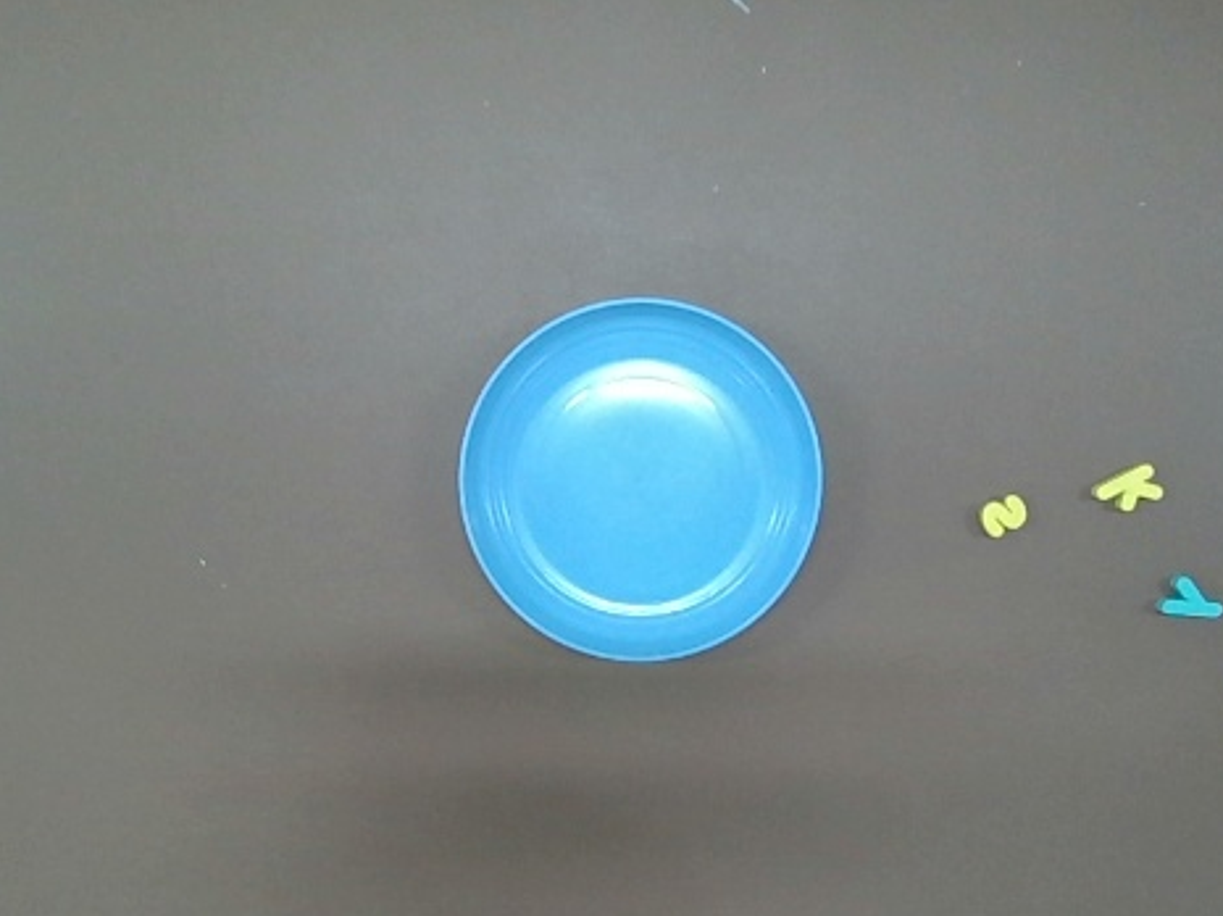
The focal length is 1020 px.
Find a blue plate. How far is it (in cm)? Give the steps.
Location: (643, 446)
Edge pixels: (641, 298), (641, 659)
Span in the image = 659 − 298 = 361 px
Physical span ≈ 19.6 cm
Distance from the camera = focal length × physical span / span in the image = 1020 × 19.6 / 361 = 55.4 cm
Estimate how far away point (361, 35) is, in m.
0.55
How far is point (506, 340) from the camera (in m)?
0.57
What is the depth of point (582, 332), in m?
0.55
